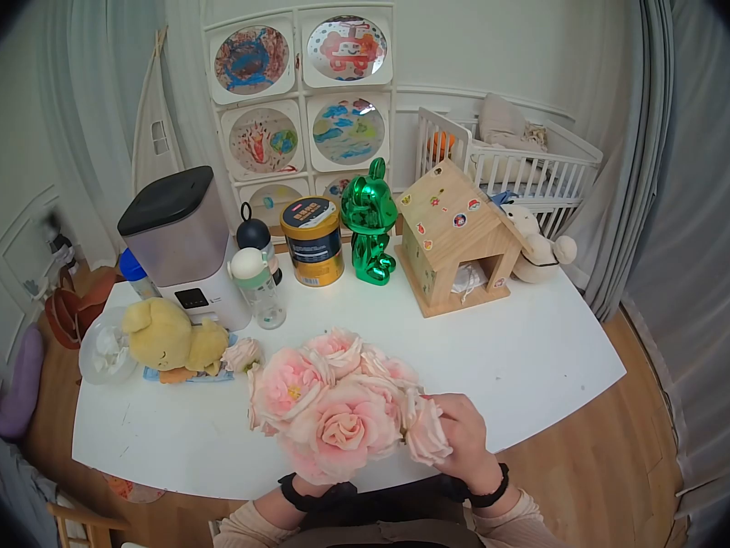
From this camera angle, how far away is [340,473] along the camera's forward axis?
0.596 ft

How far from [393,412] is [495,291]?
0.47 m

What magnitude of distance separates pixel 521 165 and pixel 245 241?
131.1 cm

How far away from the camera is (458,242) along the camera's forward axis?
46.5cm

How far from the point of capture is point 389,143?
150.6 cm

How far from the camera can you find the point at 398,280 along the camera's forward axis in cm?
66.8

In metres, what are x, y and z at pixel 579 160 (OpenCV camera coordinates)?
(1.269, -0.664, 1.199)

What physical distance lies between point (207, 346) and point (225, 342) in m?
0.06

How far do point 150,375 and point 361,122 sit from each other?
152.4 cm

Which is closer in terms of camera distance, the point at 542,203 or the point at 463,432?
the point at 463,432

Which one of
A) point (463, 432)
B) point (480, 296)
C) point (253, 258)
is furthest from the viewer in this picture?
point (480, 296)

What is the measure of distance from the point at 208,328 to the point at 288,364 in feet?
1.03

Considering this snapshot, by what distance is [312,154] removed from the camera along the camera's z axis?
148.5 cm

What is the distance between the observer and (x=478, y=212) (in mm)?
463

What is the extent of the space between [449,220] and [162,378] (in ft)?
2.16

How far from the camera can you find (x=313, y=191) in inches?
65.41

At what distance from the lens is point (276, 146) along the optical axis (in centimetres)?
141.5

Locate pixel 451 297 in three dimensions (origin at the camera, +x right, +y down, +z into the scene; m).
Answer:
(0.192, 0.053, 0.601)

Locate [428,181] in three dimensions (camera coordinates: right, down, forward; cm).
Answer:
(14.1, -20.4, 58.7)

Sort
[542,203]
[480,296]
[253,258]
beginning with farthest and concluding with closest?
[542,203], [480,296], [253,258]

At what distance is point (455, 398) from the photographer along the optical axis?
0.26 metres

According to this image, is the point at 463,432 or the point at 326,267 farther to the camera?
the point at 326,267
